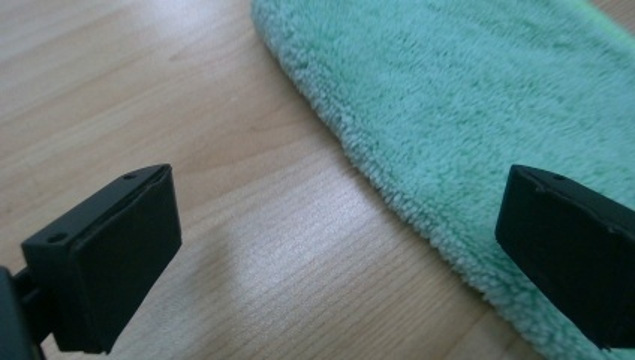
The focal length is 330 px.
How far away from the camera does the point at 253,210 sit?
0.385 ft

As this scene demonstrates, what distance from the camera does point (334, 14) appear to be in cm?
10.6

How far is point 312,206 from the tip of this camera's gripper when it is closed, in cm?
1.4

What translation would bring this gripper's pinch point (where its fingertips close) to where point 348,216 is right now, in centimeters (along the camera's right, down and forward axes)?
(0.1, 0.7, 0.4)

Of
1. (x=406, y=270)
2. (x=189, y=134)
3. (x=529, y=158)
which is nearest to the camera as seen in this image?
(x=529, y=158)

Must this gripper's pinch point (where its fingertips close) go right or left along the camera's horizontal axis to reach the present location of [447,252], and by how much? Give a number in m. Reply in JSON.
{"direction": "right", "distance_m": 0.033}

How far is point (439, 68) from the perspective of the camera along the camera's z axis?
0.101 m

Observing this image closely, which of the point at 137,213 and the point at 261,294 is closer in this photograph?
the point at 137,213

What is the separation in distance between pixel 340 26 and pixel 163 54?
92mm

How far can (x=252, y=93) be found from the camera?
0.140 m

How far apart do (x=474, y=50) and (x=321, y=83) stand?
0.181 ft

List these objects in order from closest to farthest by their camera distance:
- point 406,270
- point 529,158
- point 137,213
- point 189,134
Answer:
point 137,213, point 529,158, point 406,270, point 189,134

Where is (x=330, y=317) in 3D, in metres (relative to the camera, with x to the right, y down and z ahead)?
(0.005, 0.044, 0.103)

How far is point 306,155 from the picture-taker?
0.127 metres

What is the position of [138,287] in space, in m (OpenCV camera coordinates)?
(-0.034, 0.021, 0.062)

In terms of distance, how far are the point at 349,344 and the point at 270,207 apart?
0.171 ft

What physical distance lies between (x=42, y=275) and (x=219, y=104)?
101 millimetres

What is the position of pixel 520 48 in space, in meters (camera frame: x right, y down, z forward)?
(0.070, -0.044, 0.109)

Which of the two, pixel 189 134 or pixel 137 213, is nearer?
pixel 137 213

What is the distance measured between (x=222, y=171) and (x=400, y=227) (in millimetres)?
69

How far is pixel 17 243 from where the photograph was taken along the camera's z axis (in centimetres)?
11.0

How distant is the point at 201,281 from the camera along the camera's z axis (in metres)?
0.107

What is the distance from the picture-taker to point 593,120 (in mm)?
92

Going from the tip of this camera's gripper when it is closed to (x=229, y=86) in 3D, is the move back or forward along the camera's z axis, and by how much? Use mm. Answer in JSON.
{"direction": "forward", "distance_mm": 29}

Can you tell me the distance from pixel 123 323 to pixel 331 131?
95mm

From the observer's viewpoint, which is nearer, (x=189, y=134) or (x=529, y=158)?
(x=529, y=158)

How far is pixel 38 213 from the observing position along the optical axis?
0.117 meters
